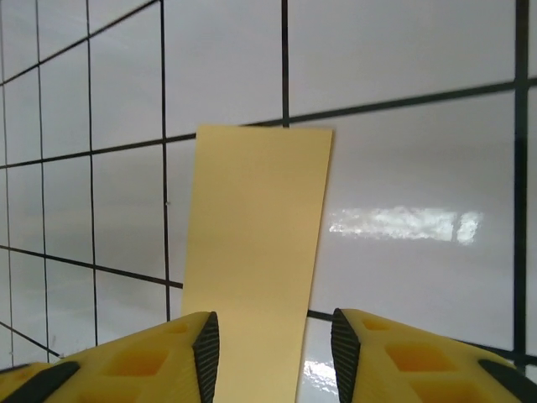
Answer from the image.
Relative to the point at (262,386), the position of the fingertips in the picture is higher.
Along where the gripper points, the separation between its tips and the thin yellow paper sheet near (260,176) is 4.1 inches.
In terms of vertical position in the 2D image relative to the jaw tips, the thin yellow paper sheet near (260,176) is further up.
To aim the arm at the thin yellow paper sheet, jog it 0.3 inches left and 0.1 inches up.
